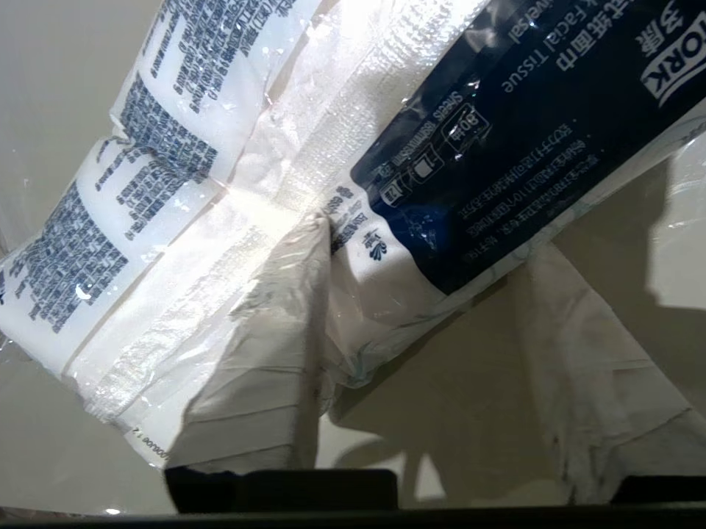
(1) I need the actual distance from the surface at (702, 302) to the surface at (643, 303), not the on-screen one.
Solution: Somewhere around 1.3 inches.
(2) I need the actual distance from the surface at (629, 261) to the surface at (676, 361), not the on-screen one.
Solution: Somewhere around 2.7 inches.
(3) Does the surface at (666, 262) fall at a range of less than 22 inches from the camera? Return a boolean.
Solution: true
